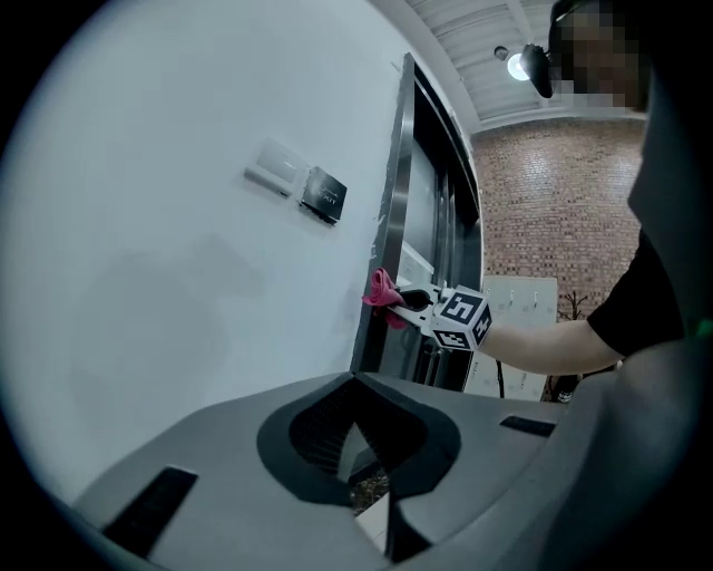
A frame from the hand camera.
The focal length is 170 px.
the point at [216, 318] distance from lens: 0.188 m.
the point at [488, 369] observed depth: 1.355 m.
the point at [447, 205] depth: 1.186 m.
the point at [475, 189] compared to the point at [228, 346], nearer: The point at [228, 346].
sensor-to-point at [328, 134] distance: 0.301 m.
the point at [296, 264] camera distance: 0.273 m.
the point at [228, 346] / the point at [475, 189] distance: 2.560 m.
